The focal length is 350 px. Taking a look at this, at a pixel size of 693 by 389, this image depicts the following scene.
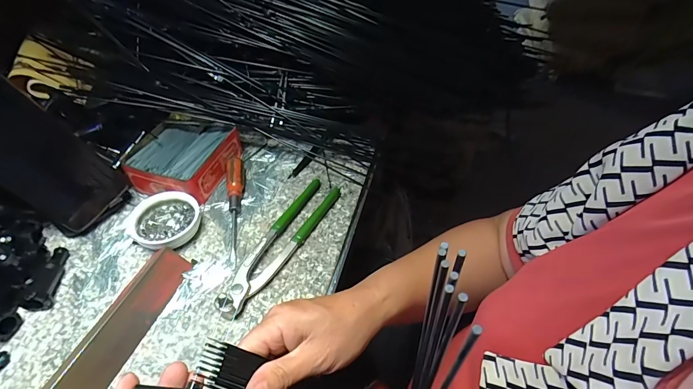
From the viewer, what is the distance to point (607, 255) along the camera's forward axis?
224mm

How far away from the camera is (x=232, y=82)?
49.4 centimetres

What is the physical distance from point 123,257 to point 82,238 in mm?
61

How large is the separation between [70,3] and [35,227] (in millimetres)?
297

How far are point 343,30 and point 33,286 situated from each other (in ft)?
1.559

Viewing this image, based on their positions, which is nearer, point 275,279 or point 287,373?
point 287,373

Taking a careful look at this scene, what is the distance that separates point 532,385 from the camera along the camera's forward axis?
229 mm

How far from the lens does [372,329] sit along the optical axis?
0.936 ft

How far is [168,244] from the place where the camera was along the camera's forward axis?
1.245 feet

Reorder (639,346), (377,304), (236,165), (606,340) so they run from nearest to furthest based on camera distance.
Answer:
(639,346)
(606,340)
(377,304)
(236,165)

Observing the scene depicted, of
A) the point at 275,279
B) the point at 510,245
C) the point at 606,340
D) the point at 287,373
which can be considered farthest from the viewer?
the point at 275,279

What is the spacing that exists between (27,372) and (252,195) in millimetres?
265

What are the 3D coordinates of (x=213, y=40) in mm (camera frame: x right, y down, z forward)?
(-181, -210, 480)

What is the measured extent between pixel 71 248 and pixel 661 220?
52.6cm

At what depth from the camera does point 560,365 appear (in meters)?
0.212

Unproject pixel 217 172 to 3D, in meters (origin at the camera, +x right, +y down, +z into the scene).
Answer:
(-0.168, -0.028, 0.460)

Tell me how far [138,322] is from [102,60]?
0.389 metres

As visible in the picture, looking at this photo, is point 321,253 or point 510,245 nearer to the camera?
point 510,245

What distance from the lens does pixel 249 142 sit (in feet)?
1.763

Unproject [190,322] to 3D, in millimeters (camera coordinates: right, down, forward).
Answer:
(-151, 124, 341)

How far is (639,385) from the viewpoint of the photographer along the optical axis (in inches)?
6.54

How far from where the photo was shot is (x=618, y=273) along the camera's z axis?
216 mm

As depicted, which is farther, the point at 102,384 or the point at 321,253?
the point at 321,253
